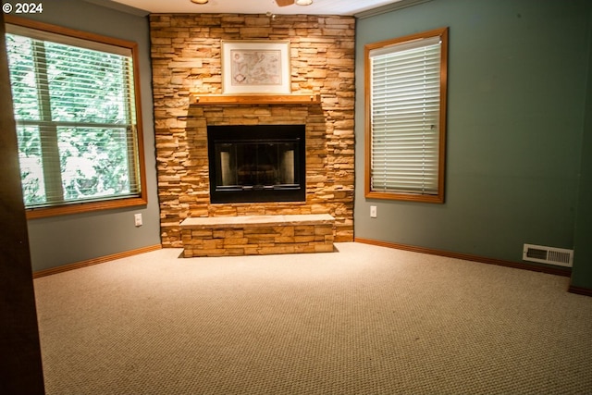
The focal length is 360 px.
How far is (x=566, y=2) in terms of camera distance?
9.50ft

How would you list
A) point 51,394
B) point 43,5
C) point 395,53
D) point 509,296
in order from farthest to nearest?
point 395,53 > point 43,5 > point 509,296 > point 51,394

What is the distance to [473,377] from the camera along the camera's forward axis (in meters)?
1.71

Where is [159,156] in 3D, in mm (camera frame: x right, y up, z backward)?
(-1553, 463, -4090)

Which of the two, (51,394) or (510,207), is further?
(510,207)

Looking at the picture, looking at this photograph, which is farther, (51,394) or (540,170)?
(540,170)

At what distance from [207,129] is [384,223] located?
229cm

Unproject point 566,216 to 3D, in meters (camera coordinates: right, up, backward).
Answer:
(2.28, -0.16, -3.02)

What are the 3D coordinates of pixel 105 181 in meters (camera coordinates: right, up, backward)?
(-2.00, 0.17, -3.79)

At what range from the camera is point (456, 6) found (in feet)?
11.3

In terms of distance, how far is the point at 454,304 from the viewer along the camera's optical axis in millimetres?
2531

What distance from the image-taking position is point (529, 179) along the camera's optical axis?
10.4 ft

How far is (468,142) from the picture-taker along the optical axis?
3.50 meters

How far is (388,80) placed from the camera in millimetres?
3961

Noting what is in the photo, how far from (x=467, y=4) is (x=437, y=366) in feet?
10.6

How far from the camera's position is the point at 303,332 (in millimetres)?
2182

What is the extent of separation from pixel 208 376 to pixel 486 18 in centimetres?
366

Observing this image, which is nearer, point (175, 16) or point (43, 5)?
point (43, 5)

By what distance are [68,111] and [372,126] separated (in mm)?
3138

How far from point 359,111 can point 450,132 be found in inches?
42.1

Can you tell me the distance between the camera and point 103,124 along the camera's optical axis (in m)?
3.69

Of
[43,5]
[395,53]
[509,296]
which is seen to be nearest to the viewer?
[509,296]

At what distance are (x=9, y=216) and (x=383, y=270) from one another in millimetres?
3049
